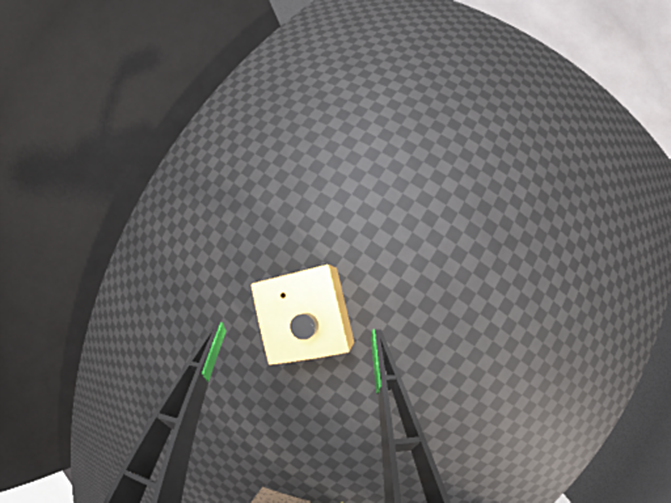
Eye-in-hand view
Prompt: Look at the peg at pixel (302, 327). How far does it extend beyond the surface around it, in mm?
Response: 10

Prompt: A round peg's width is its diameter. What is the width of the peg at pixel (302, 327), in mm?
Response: 17

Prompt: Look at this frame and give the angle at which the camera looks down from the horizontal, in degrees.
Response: 77

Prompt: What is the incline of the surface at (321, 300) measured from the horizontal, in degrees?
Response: 0

